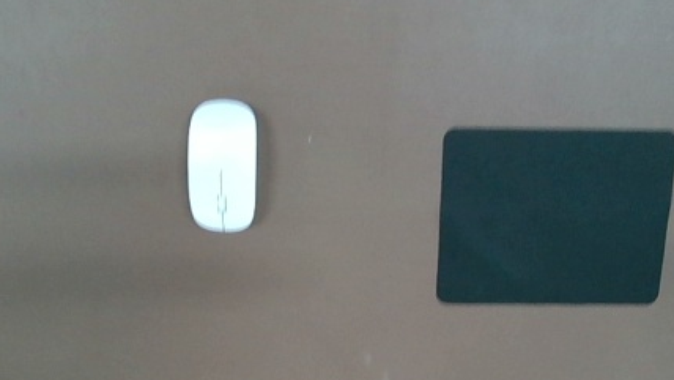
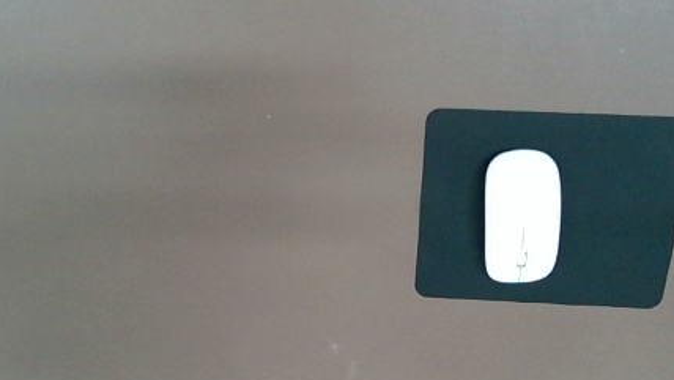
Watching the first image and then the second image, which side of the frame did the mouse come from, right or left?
Left.
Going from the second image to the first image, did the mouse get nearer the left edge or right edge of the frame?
Left edge.
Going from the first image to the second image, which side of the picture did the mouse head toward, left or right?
Right.
